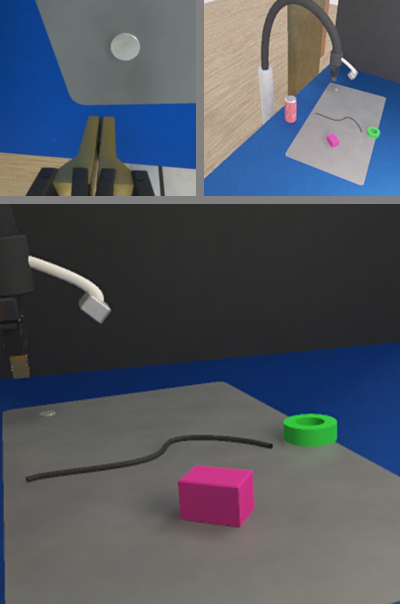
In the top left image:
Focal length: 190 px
> How far must the fingertips go to be at the coin seen at <125, 46>? No need to be exact. Answer in a sentence.
Distance from the claw tips to the coin seen at <125, 46> is estimated at 61mm.
